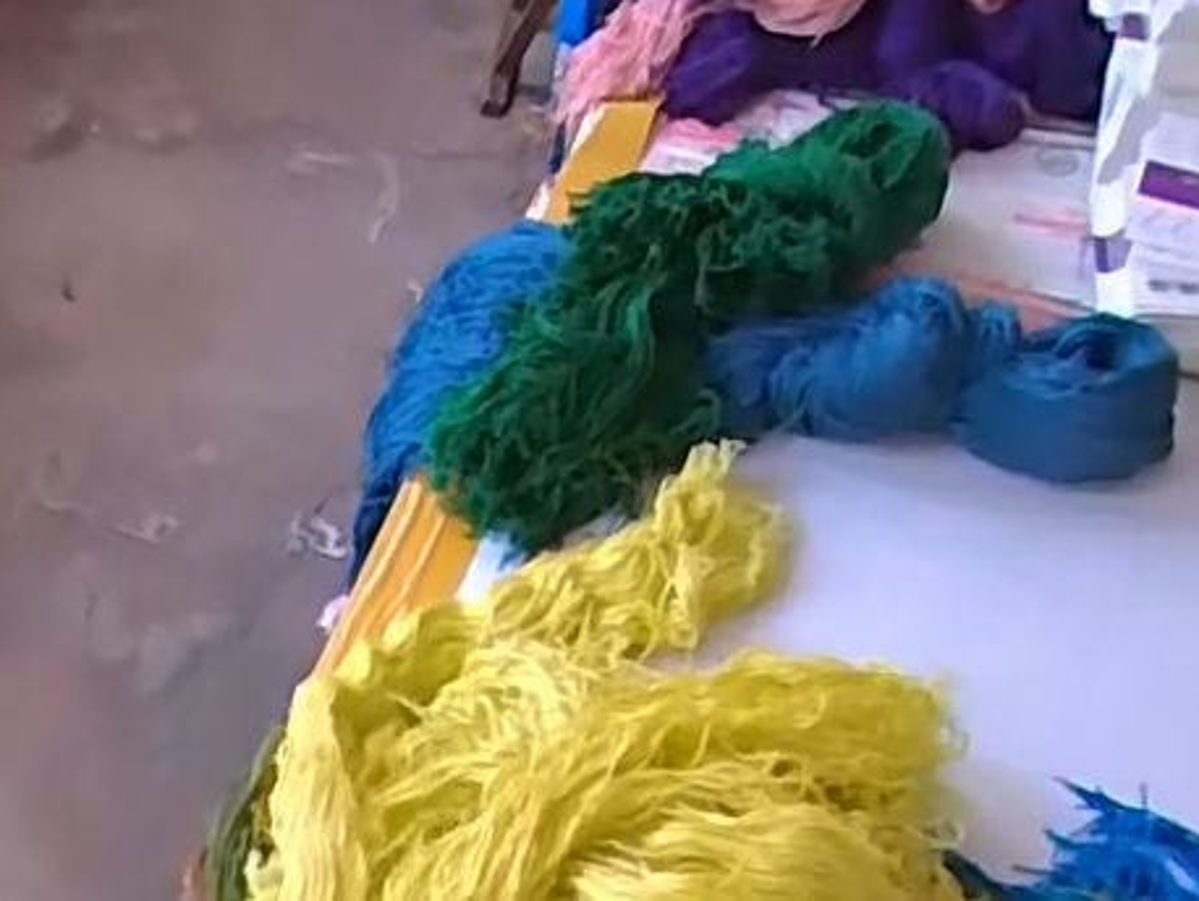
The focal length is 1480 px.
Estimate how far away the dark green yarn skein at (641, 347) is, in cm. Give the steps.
Edges: (476, 533), (914, 104)
Actual size ≈ 31.0 cm
Size in pixels = √((914 − 476)² + (533 − 104)²) = 613 px
Depth = focal length × actual size ÷ size in pixels = 1480 × 31.0 ÷ 613 = 74.8 cm
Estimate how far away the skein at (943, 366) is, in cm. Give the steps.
Edges: (715, 340), (1174, 405)
Actual size ≈ 22.1 cm
Size in pixels = √((1174 − 715)² + (405 − 340)²) = 464 px
Depth = focal length × actual size ÷ size in pixels = 1480 × 22.1 ÷ 464 = 70.5 cm
